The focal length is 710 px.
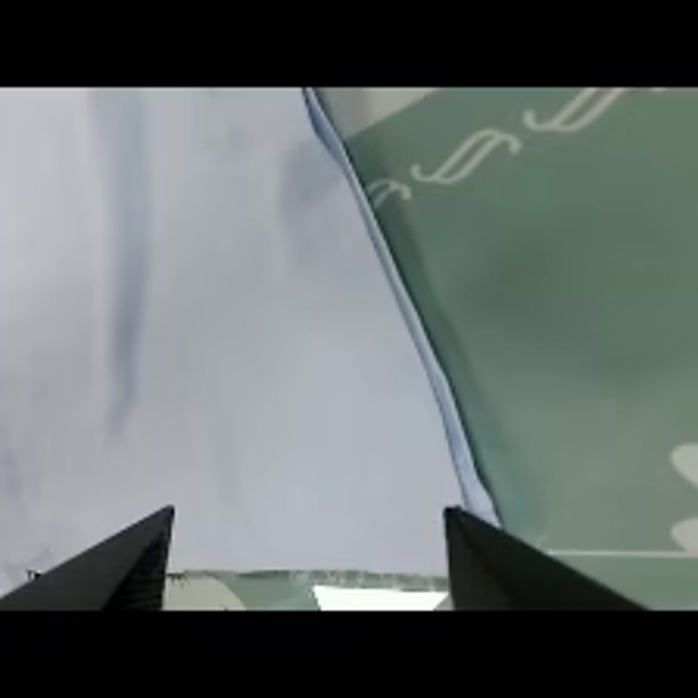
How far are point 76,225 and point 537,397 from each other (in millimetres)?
227

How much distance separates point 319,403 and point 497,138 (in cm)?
11.6

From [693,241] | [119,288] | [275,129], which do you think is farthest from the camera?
[119,288]

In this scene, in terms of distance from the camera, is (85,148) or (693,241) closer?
(693,241)

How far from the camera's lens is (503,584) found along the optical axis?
0.16m

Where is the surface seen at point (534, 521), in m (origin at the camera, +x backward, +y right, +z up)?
(-0.222, 0.072, -0.042)

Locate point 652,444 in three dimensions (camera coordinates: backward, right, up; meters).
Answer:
(-0.189, 0.093, -0.015)

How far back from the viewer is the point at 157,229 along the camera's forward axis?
294mm

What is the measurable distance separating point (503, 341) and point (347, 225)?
0.06 m

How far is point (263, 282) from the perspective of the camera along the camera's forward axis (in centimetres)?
26.4

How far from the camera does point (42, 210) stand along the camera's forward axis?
1.141 feet

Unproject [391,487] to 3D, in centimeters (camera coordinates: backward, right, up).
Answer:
(-25.7, 3.2, -3.6)

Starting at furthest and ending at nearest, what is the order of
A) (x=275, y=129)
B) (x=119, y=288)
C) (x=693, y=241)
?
(x=119, y=288) → (x=275, y=129) → (x=693, y=241)

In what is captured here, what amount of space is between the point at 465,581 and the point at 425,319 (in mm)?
83

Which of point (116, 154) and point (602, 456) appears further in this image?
point (116, 154)

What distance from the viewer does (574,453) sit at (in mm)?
206

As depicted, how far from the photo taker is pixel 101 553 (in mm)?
158

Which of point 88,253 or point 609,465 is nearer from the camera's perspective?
point 609,465

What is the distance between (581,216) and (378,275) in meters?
0.07

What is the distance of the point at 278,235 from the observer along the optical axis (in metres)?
0.25

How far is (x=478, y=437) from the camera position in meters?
0.23

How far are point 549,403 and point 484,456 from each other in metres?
0.03

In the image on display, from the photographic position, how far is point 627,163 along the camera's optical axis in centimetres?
16.9
